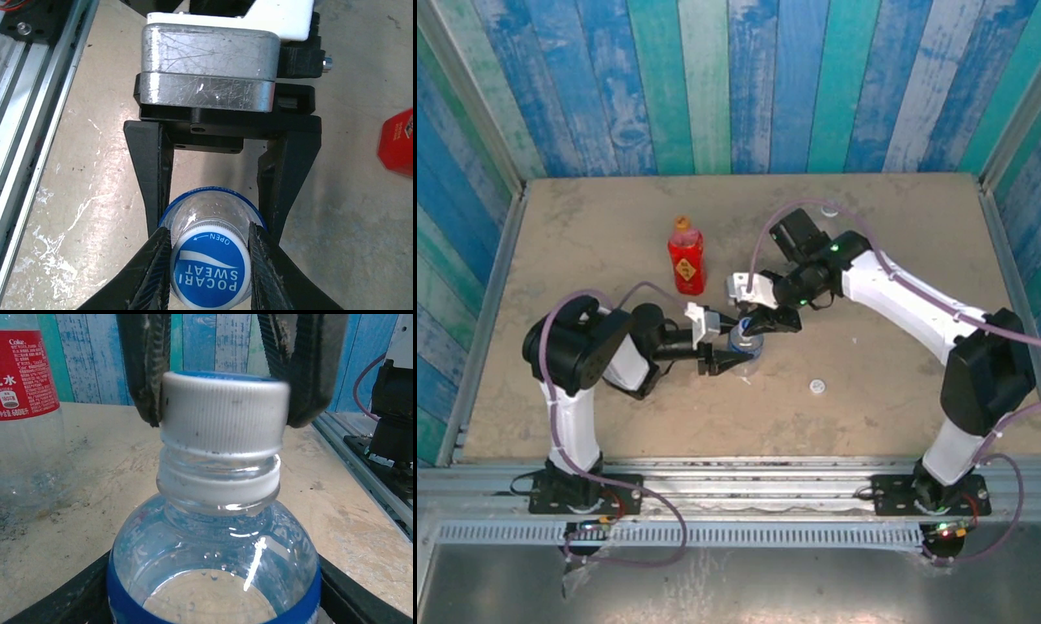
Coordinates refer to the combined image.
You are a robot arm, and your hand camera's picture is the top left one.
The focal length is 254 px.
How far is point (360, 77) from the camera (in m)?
0.29
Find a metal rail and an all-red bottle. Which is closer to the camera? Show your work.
Metal rail: pixel (39, 77), depth ≈ 29.5 cm
All-red bottle: pixel (397, 142), depth ≈ 23.4 cm
Comparison: 23.4 < 29.5
Closer to the camera: all-red bottle
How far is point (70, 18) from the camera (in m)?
0.32
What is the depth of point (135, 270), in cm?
6.3
